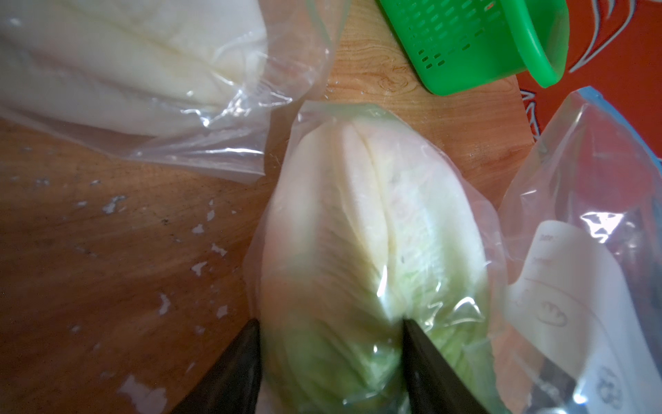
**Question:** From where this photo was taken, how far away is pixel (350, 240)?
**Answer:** 2.9 inches

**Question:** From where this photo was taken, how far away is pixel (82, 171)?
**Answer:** 3.6 inches

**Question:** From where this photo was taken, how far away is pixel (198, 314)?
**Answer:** 4.2 inches

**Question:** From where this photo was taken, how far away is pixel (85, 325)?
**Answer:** 3.4 inches

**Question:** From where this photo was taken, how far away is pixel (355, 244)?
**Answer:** 2.9 inches

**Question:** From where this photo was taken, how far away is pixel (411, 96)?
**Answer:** 9.1 inches

